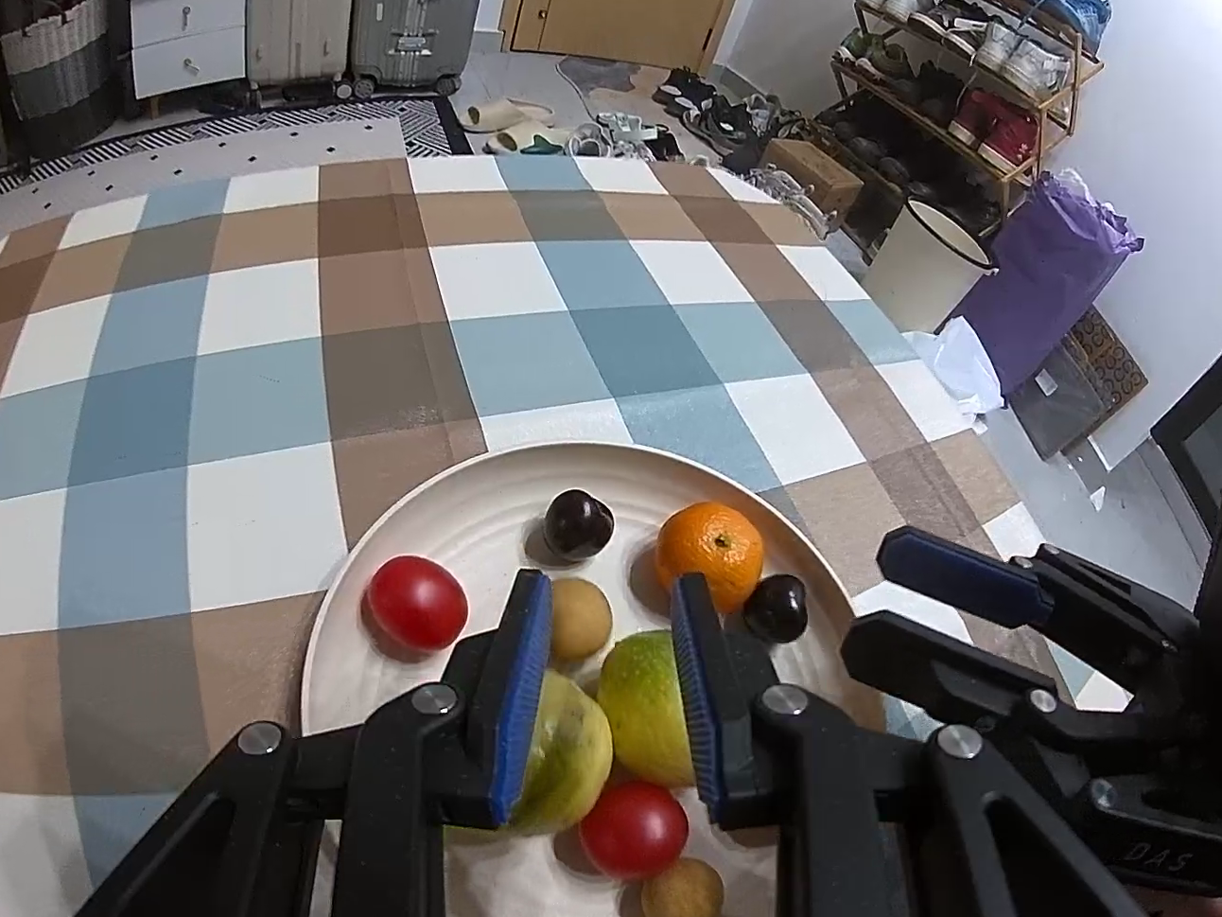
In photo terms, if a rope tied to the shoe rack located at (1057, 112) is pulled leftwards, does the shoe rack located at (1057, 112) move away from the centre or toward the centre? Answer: toward the centre
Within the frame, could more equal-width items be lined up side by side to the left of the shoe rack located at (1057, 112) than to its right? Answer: yes
